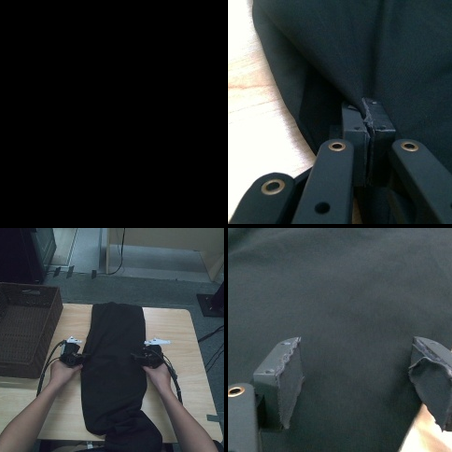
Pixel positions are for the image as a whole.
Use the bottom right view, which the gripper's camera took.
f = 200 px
Which lies at the greater depth: the spot at <242, 319> or the spot at <306, 416>? Reply in plain English.
It would be the spot at <242, 319>.
Which lies at the greater depth: the flat cloth located at <329, 288> or the spot at <353, 392>? Reply in plain English.
It would be the flat cloth located at <329, 288>.
Which lies at the greater depth: the spot at <451, 399> or the spot at <296, 432>? Reply in plain English.
It would be the spot at <296, 432>.
Which lies at the greater depth: the spot at <370, 297> or the spot at <271, 405>? Reply in plain English.
It would be the spot at <370, 297>.
